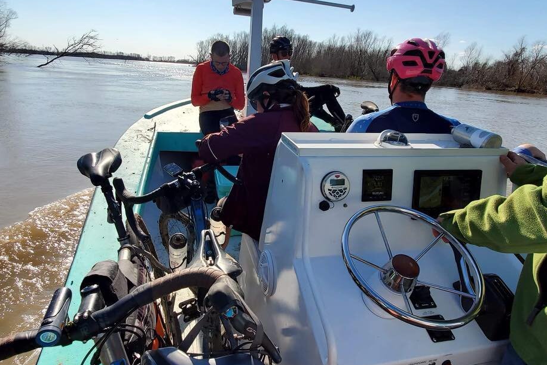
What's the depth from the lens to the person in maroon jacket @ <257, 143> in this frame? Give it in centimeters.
209.6 cm.
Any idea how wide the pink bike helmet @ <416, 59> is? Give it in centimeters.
17.8 cm.
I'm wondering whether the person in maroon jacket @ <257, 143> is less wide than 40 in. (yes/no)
Yes.
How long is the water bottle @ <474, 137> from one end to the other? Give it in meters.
0.181 m.
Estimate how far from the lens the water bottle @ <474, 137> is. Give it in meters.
1.681 m.
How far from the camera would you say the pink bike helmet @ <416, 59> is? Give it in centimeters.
220.3 cm.
